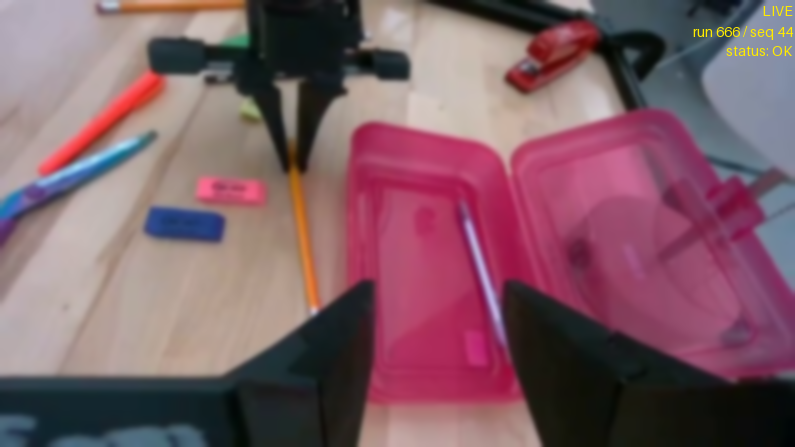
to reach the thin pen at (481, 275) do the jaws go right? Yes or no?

Yes

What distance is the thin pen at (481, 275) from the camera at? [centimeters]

32.0

